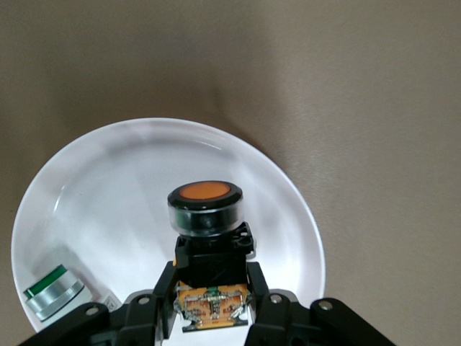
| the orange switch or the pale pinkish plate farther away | the pale pinkish plate |
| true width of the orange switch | 0.033 metres |
